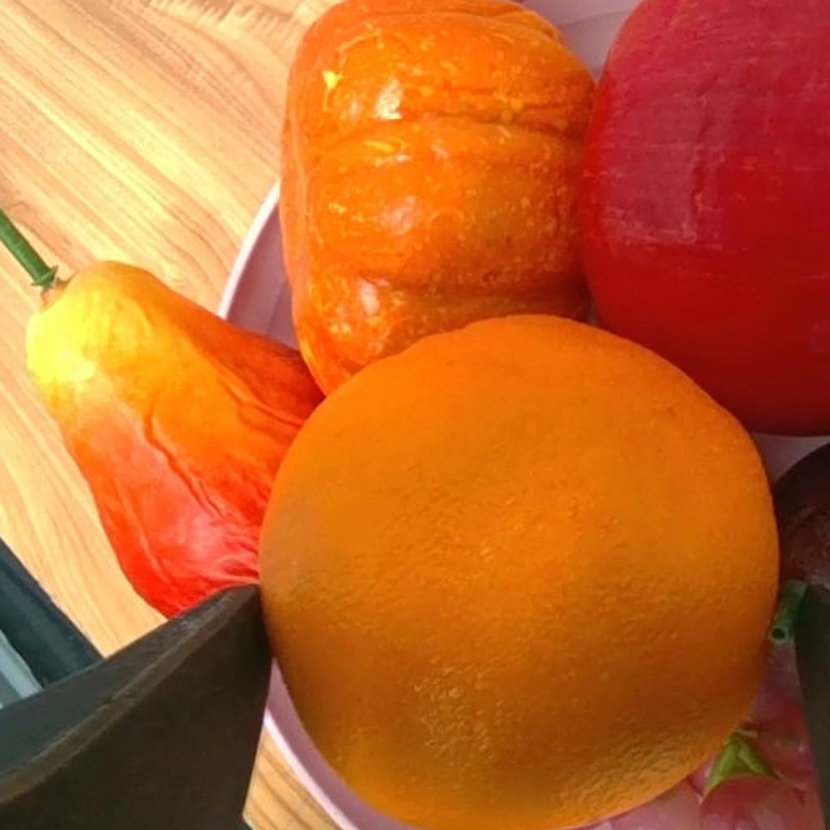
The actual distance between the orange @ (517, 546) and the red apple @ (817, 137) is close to 7.1 cm.
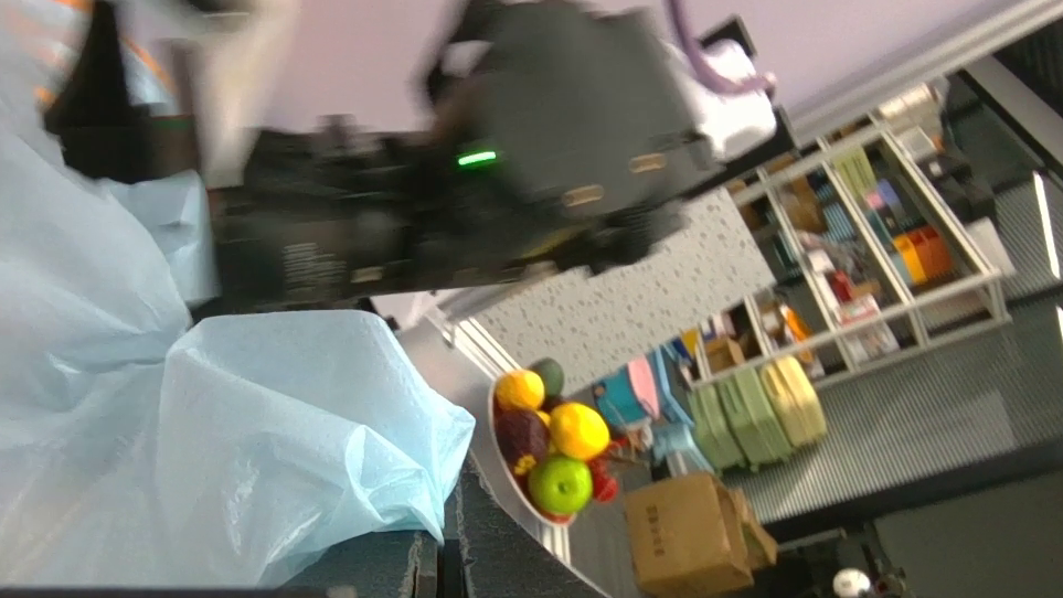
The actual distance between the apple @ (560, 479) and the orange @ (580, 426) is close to 7.0 cm.
